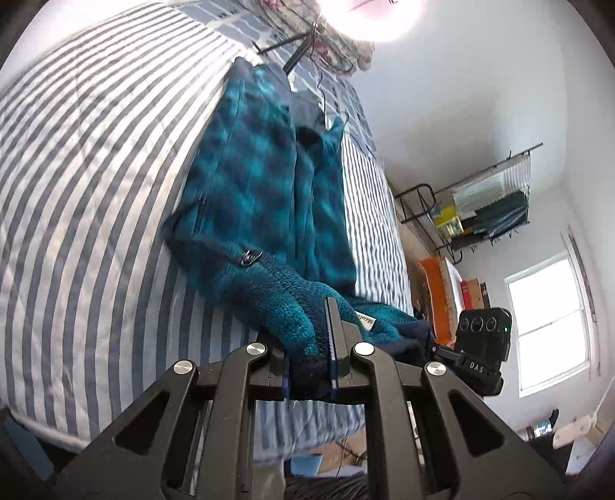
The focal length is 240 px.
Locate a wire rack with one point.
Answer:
[484,203]

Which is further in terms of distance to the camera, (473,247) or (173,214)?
(473,247)

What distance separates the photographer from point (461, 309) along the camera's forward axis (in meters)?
1.735

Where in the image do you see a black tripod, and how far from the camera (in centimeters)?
(305, 48), 48.0 centimeters

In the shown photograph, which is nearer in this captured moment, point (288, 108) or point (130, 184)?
point (130, 184)

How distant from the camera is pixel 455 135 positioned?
5.563ft

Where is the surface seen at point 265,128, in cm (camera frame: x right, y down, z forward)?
(-6.6, -17.1, 31.9)

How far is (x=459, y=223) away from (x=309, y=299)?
2705 mm

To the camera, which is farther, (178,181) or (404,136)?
(404,136)

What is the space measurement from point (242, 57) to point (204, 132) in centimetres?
28.6

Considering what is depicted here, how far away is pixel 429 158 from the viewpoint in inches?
77.67

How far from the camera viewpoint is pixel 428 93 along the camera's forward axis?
140.6cm

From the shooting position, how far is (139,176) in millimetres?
191

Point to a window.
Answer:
[549, 327]

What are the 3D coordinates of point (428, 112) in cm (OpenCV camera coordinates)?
(97.9, -108.4, 155.8)

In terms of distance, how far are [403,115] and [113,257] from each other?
2045mm

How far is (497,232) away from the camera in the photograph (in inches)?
80.81

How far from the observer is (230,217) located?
9.36 inches

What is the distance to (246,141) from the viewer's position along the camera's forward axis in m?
0.287

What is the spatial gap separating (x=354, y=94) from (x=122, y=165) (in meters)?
1.533
